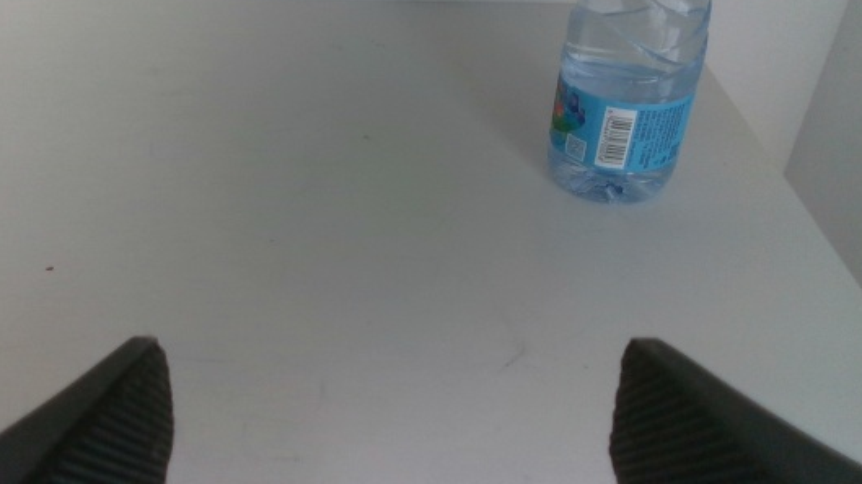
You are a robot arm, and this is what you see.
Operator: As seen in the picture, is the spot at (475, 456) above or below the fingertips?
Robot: below
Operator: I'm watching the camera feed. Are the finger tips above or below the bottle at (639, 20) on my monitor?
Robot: below
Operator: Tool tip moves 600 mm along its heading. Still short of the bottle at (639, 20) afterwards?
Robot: nope
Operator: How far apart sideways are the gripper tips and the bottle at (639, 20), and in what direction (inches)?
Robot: right by 4.6 in
